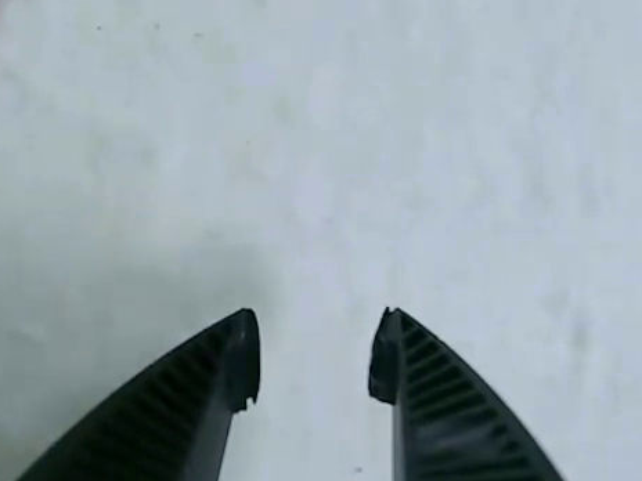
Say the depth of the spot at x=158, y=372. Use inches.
~4.3 inches
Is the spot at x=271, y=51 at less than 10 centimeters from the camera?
no
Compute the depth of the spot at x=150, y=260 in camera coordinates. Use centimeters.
~17.9 centimeters
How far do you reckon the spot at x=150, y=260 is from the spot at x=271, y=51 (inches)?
~3.3 inches
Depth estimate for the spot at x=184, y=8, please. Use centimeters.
~20.5 centimeters
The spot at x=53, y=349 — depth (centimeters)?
~16.5 centimeters
